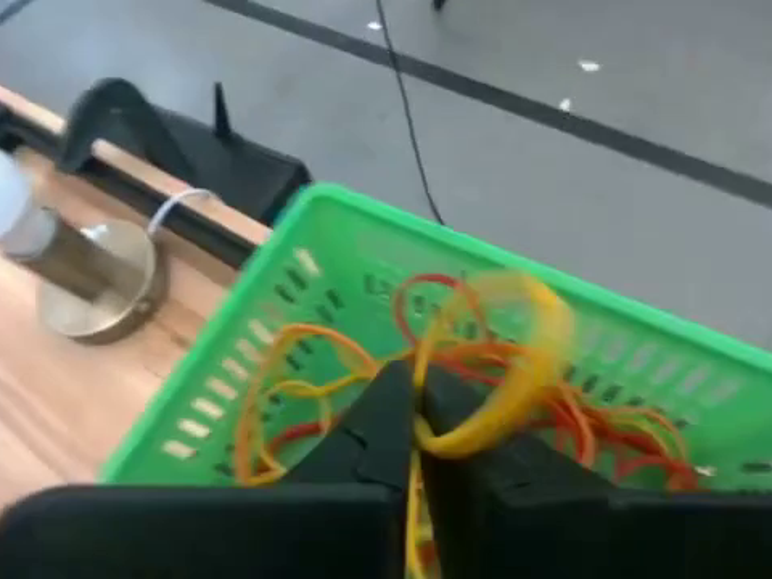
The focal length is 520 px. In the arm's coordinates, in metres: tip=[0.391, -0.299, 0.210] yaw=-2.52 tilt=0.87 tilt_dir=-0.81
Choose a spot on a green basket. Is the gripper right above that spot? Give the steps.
Green basket: at (248, 328)
Going straight down, the gripper lands at: (453, 507)
Offset right in the image ≈ -0.055 m
Offset up in the image ≈ 0.031 m
Image right, in the arm's axes = (cos(yaw), sin(yaw)) = (cos(-2.52), sin(-2.52)) = (-0.813, -0.582)
Image up, in the arm's axes = (-sin(yaw), cos(yaw)) = (0.582, -0.813)
Move = offset right * image right + offset up * image up = -0.055 * (-0.813, -0.582) + 0.031 * (0.582, -0.813) = (0.063, 0.007) m
New position = tip + move = (0.391, -0.299) + (0.063, 0.007) = (0.454, -0.292) m
Distance to move = sqrt(0.063^2 + 0.007^2) = 0.063 m
Lined up (within 0.02 m)? 0.063 >= 0.02, so no
